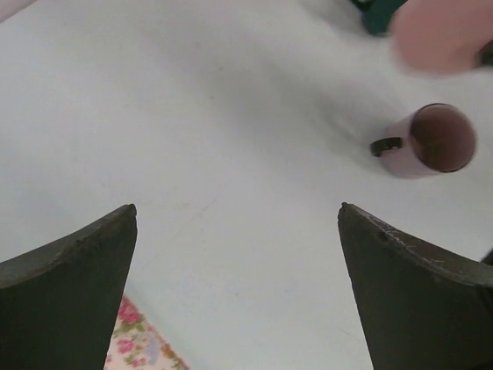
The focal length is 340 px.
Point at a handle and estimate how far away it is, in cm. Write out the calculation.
Pixel: (385, 144)
Opposite edges: (371, 151), (401, 139)
Apparent size = sqrt((401 - 371)^2 + (151 - 139)^2) = 32 px
True size: about 3.8 cm
Depth = focal length * true size / apparent size = 340 * 3.8 / 32 = 40.4 cm
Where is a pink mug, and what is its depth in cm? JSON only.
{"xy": [432, 142], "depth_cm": 49.1}
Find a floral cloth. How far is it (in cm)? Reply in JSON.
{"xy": [139, 353], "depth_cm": 42.9}
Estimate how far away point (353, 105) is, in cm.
50.8
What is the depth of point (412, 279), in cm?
8.6
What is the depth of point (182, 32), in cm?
50.3
